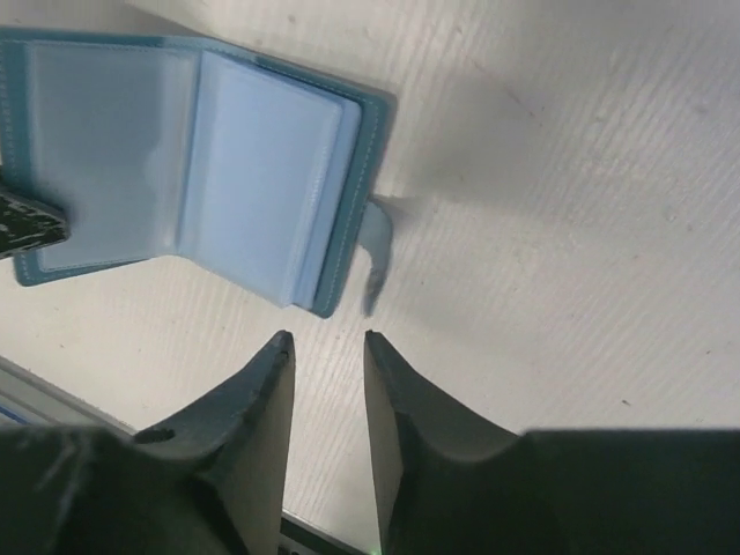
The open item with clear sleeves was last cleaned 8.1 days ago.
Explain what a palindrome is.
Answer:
A palindrome is a word or phrase that reads the same forwards and backwards.
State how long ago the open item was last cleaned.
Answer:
8.1 days ago.
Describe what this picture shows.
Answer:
An open teal-edged holder with clear plastic sleeves lies on a pale, wood-grained surface, with a dark object at the left edge and two dark gripper fingers at the bottom.
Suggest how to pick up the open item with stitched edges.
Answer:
Close it, then grip gently across its thickness.
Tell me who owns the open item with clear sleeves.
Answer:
Can't tell from the photo.
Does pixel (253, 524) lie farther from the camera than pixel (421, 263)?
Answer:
no
